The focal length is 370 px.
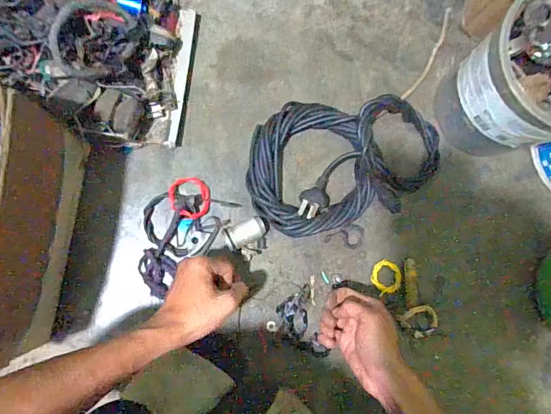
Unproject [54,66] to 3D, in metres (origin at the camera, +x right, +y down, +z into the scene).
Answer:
(-0.254, -0.161, 0.428)

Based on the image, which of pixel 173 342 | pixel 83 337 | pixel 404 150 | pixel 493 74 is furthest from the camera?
pixel 404 150

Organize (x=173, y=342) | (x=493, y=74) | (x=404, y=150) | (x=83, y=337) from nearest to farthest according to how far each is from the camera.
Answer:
(x=173, y=342) → (x=493, y=74) → (x=83, y=337) → (x=404, y=150)

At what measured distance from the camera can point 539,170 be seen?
550 millimetres

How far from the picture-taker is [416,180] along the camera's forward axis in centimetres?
54.7

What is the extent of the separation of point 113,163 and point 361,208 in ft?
1.121

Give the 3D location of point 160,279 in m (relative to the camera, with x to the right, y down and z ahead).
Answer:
(-0.151, 0.096, 0.490)

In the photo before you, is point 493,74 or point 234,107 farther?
point 234,107

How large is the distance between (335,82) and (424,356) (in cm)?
40.1

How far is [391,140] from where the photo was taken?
0.550 m

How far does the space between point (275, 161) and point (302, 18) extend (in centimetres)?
22.1

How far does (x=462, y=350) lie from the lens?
20.57 inches

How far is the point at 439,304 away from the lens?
0.526 m

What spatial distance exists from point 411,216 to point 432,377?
221mm

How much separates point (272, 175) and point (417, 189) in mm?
215

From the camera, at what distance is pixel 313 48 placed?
54.9 centimetres

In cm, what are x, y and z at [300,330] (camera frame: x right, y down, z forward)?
(3.4, 16.9, 50.8)

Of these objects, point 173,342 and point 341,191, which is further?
point 341,191

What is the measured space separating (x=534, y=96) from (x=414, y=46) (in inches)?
7.99

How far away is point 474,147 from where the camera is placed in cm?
55.4

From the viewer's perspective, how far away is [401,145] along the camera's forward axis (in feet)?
1.799

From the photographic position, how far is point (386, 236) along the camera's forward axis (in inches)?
20.90
